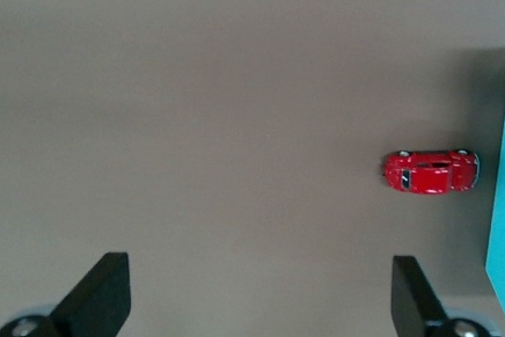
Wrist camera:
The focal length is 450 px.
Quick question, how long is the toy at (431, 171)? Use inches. 4.3 inches.
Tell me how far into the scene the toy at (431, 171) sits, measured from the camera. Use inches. 20.0 inches.
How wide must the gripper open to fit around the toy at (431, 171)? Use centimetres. 4.9 centimetres.
